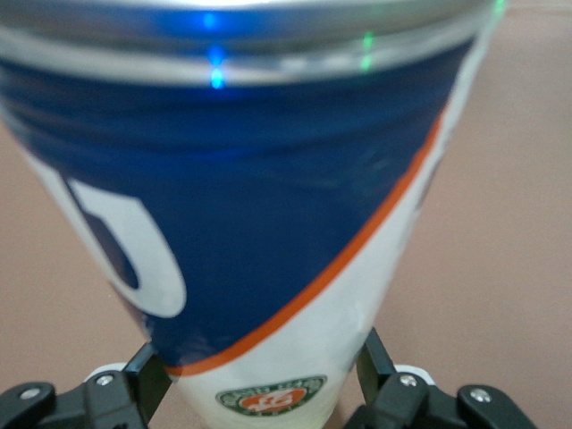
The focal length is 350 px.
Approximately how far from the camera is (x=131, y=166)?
0.337 ft

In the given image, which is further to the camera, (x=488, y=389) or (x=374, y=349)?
(x=374, y=349)

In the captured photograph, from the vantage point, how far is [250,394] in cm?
10.7

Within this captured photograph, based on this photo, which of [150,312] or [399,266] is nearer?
[150,312]

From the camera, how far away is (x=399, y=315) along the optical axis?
0.757ft

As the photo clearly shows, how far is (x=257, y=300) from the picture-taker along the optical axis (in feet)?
0.319

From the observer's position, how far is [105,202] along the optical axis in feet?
0.338

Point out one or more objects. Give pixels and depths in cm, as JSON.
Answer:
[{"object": "can", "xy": [269, 224], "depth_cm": 9.8}]

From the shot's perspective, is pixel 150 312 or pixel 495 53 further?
pixel 495 53

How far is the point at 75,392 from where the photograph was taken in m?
0.108

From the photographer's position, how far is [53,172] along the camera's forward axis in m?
0.126

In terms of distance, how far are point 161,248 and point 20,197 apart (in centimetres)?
28.6

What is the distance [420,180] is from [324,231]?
3.03 inches

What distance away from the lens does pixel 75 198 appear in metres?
0.112

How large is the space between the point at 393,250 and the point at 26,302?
24.4cm

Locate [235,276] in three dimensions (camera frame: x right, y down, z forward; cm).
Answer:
(-1.5, 1.6, 9.6)

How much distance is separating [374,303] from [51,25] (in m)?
0.154

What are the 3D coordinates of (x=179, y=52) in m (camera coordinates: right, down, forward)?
(-0.037, -0.056, 0.116)
